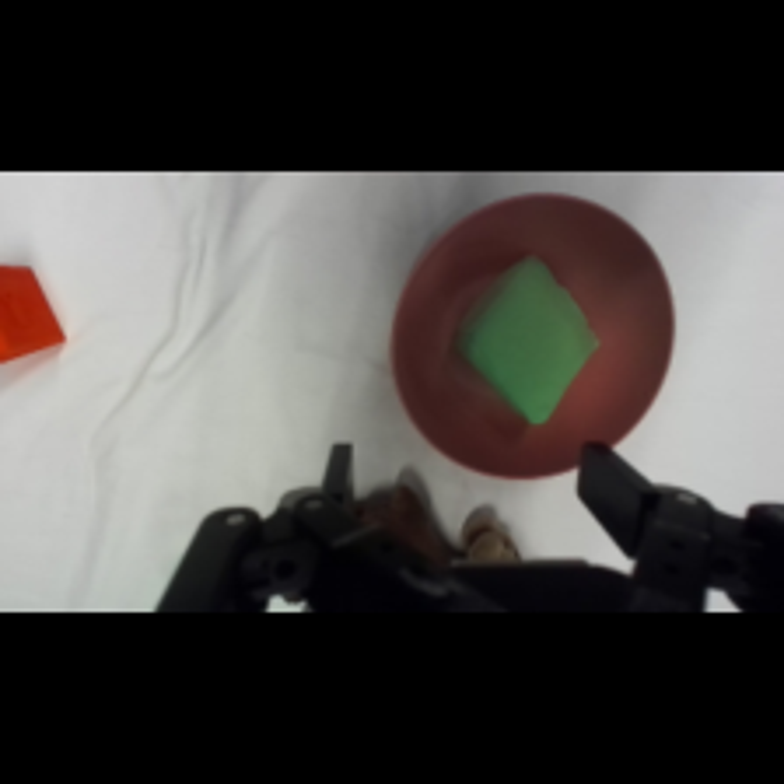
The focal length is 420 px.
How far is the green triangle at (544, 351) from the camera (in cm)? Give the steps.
True size: about 7.8 cm
Edge pixels: (491, 298), (573, 380)
Size in the image = sqrt((573 - 491)^2 + (380 - 298)^2) = 116 px
Depth = focal length * true size / size in the image = 420 * 7.8 / 116 = 28.2 cm
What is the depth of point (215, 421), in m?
0.321
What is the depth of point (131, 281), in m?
0.298
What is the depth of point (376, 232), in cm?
29.7
